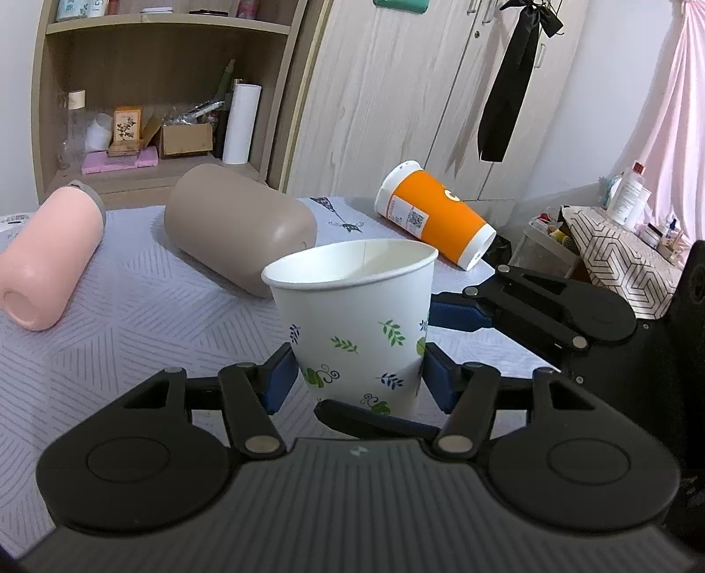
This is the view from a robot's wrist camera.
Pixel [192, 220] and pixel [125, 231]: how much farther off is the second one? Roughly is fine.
approximately 4 cm
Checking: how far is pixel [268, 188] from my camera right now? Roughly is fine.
approximately 23 cm
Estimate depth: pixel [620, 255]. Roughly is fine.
approximately 53 cm
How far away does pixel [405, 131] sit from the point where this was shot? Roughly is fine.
approximately 72 cm
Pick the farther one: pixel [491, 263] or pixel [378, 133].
pixel [491, 263]
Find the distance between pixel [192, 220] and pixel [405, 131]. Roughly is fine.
approximately 63 cm
